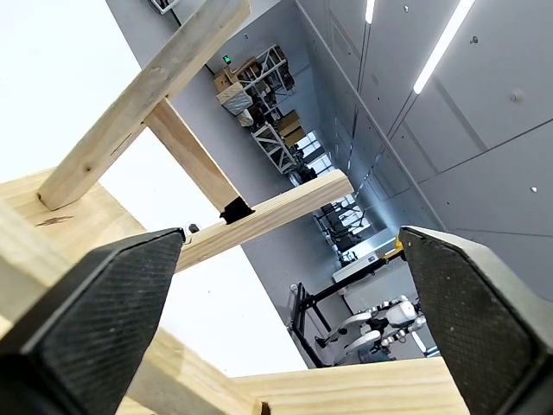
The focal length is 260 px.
What distance separates the point at [50, 185] from the camera? Use a full sentence.
From where the picture was taken, the point at [50, 185] is about 19.7 centimeters away.
Verify: the point at [174, 118] has smaller depth from the camera than the point at [111, 384].
No
From the camera, how far is the point at [461, 325]? Use a full sentence.
Judging by eye, the point at [461, 325] is 6.6 centimeters from the camera.
How far back from the lens is the point at [73, 191]? Use a full sentence.
From the viewpoint of this photo, the point at [73, 191] is 20.4 centimeters away.
From the camera, how far is the point at [77, 25]? Use a full sentence.
Along the camera's viewing axis, the point at [77, 25] is 43.8 centimeters out.
need distance the point at [73, 191] to the point at [50, 185]
Use a full sentence.
As the crow flies, the point at [73, 191] to the point at [50, 185] is 1.5 centimeters.
What distance is there between the point at [174, 118] and the point at [77, 25]? Use a full sentence.
The direct distance between the point at [174, 118] and the point at [77, 25] works out to 45.0 centimeters.
